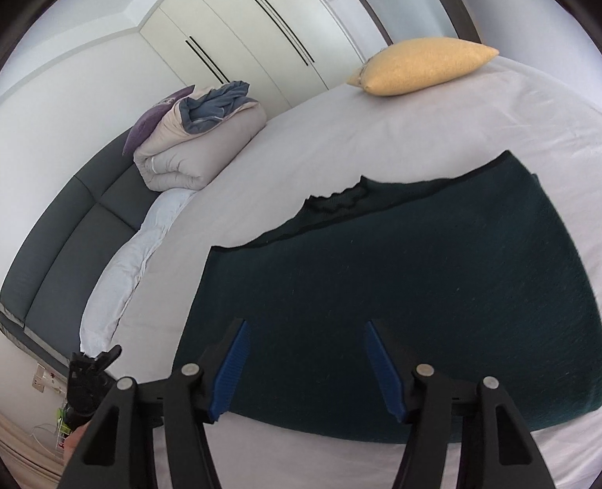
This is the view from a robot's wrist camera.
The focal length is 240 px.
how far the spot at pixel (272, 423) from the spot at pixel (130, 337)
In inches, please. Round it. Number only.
23
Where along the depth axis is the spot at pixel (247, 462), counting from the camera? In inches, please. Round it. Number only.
6
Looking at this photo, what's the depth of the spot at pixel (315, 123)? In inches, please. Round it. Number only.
30
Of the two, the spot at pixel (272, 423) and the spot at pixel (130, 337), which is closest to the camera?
spot at pixel (272, 423)
